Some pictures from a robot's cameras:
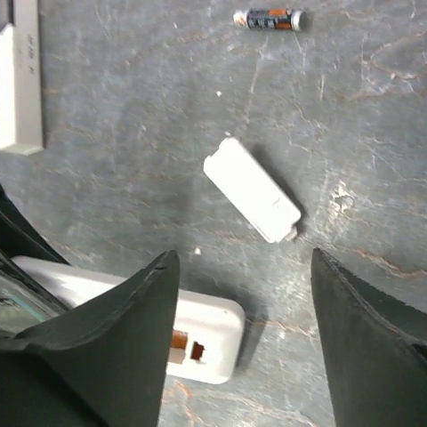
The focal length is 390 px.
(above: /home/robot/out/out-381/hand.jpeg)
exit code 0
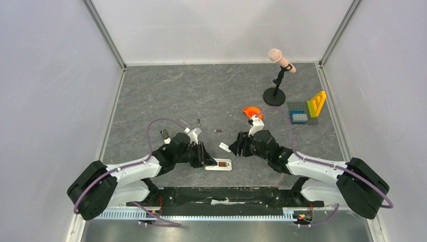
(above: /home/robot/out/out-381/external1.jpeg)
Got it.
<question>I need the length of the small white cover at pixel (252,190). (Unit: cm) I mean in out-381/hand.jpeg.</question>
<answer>It comes to about 6.4 cm.</answer>
